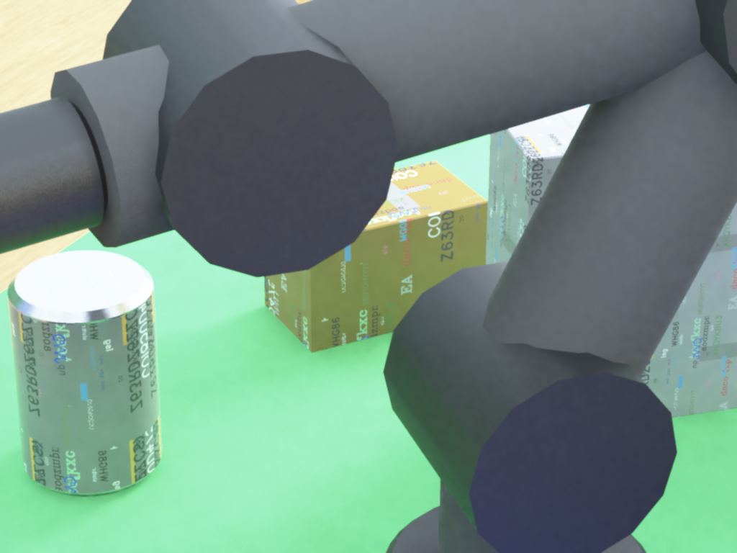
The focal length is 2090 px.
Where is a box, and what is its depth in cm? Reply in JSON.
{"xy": [385, 261], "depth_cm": 121.2}
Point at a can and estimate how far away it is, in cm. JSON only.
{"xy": [86, 372], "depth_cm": 104.6}
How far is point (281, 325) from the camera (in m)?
1.245
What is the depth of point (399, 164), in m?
1.444
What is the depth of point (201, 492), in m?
1.089
